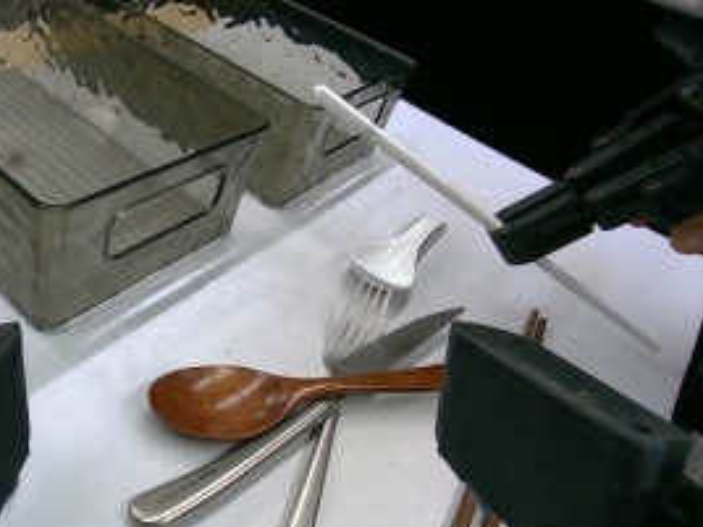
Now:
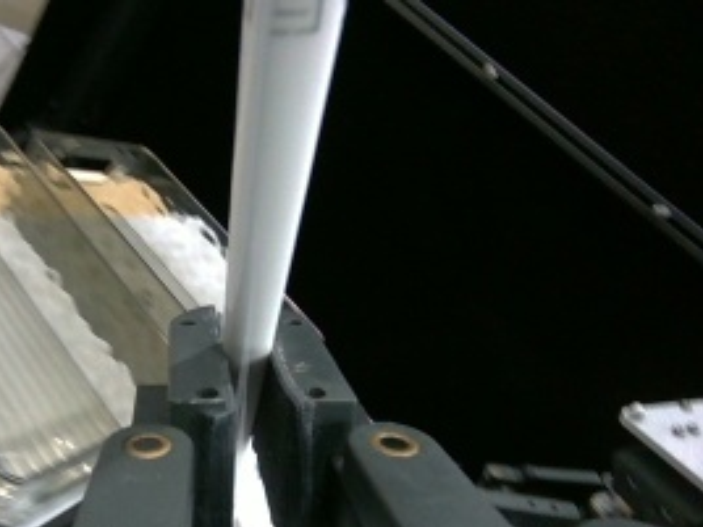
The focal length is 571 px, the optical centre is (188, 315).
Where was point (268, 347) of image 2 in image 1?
moved
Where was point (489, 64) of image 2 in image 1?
out of view
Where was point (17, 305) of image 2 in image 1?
[74, 128]
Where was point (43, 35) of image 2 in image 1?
out of view
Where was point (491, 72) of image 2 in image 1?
out of view
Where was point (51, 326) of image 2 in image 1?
[112, 137]
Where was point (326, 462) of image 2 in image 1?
on the gripper
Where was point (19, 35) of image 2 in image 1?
out of view
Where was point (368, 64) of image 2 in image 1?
out of view
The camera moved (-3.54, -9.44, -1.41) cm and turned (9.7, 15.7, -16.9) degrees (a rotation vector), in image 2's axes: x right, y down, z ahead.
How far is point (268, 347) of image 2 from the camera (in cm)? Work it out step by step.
In image 1: it moved, so can't triangulate
Estimated depth ≈ 9.0 cm
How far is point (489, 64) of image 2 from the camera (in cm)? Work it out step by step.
In image 1: out of view, so can't triangulate
Estimated depth ≈ 101.3 cm
